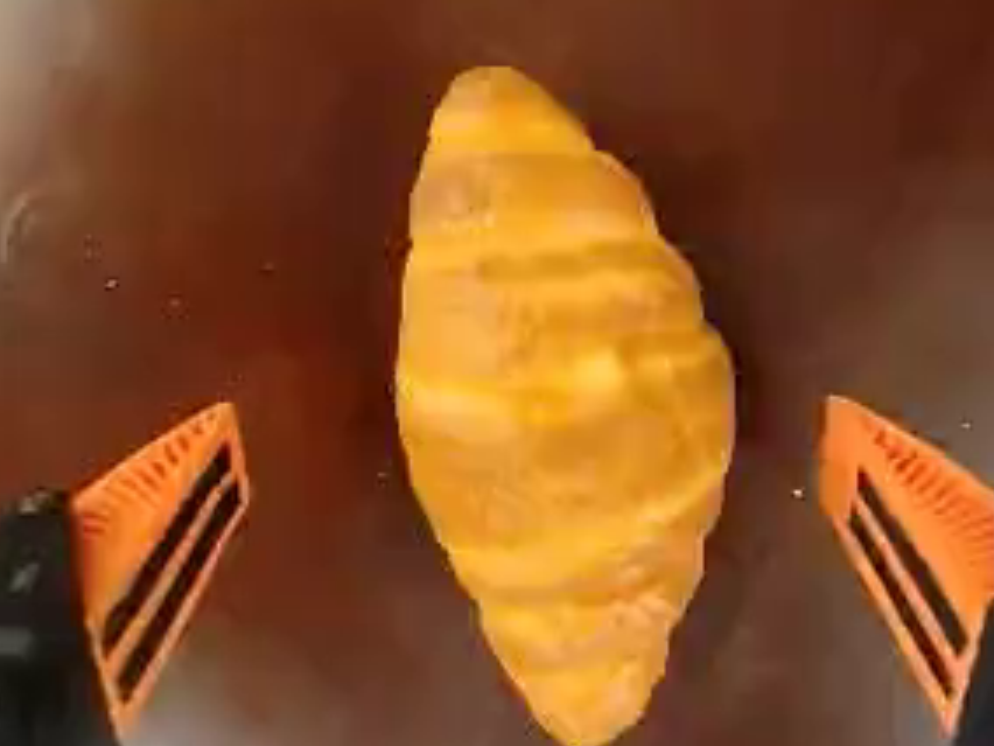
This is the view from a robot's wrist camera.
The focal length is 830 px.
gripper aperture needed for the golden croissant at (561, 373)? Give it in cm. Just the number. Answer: 6.5
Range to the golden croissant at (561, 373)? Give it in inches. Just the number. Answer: 6.0
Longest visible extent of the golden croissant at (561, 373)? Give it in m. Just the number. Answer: 0.114
